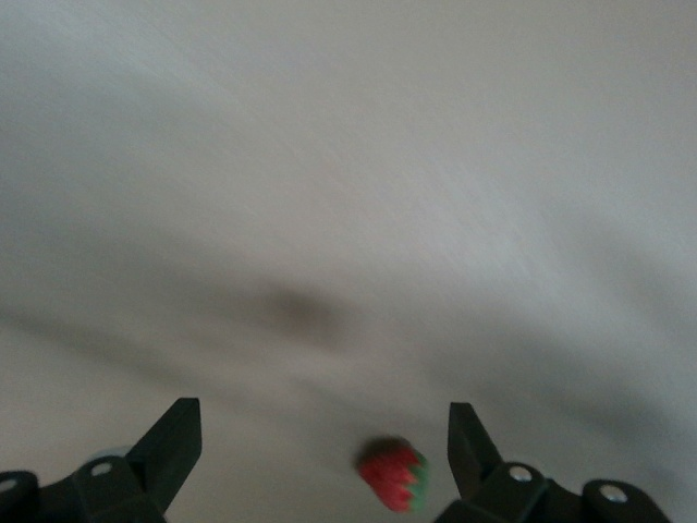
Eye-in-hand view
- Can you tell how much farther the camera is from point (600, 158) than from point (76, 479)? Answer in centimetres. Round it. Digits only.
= 12
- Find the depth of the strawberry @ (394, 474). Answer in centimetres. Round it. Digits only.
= 22
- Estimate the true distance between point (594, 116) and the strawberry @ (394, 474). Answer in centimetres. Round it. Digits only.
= 21
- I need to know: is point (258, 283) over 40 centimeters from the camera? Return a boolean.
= false
